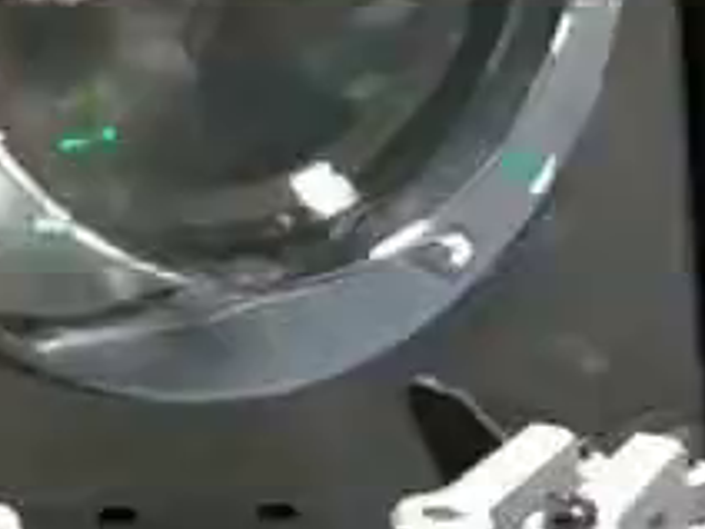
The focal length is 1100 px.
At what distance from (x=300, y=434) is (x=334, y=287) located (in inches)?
5.65

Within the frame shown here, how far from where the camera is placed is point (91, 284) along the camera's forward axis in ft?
1.701

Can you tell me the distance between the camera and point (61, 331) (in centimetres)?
49.9

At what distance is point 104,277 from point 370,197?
17.2cm

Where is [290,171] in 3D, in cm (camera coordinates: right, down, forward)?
(-3.6, -5.3, 62.5)

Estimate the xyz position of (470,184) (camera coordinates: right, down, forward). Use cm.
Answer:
(6.1, -4.4, 61.9)

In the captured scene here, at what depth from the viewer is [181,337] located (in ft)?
1.734

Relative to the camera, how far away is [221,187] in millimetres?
605

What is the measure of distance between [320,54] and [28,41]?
0.562 ft

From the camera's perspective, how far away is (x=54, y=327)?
49.8 cm

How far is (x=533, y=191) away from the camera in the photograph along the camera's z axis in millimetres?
642

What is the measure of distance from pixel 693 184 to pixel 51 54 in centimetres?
53.2

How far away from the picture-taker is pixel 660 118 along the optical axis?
31.35 inches

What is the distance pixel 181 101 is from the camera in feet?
1.919

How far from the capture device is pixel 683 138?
0.816m

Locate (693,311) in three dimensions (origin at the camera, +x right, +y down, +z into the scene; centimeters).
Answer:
(23.8, 3.0, 86.0)
